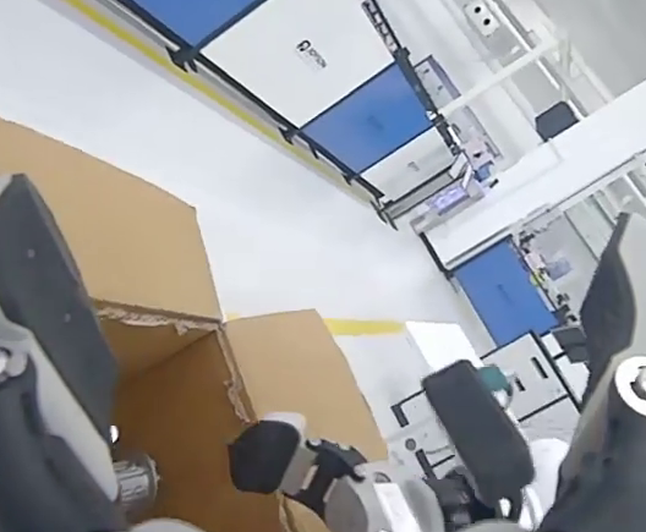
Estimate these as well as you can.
Okay, the spot at pixel 204,219 versus the spot at pixel 596,9: which one's closer to the camera? -> The spot at pixel 204,219.
Tell me the distance from the camera to the spot at pixel 434,363. Report lengths in meters. -> 1.74 m.
Work out how far the spot at pixel 529,43 is from the camera's viewpoint. Report lengths in meters. -> 8.46 m.
Is the spot at pixel 290,294 or the spot at pixel 509,188 the nearer one? -> The spot at pixel 290,294.
What's the camera depth reading for the spot at pixel 104,154 in meters? -> 2.11 m.
